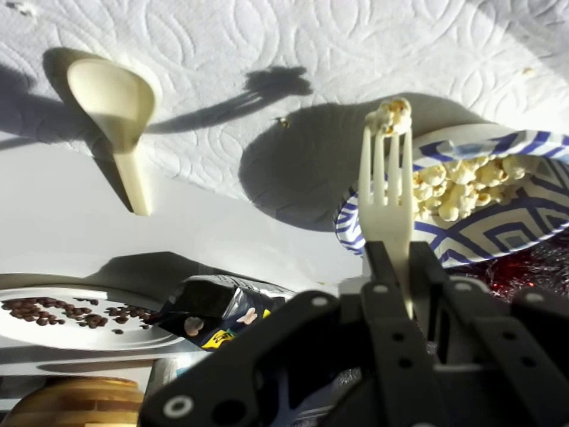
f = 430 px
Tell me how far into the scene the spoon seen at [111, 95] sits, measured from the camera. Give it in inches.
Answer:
8 inches
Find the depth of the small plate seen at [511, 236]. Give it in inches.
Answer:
11 inches
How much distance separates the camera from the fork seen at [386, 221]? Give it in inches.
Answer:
7 inches
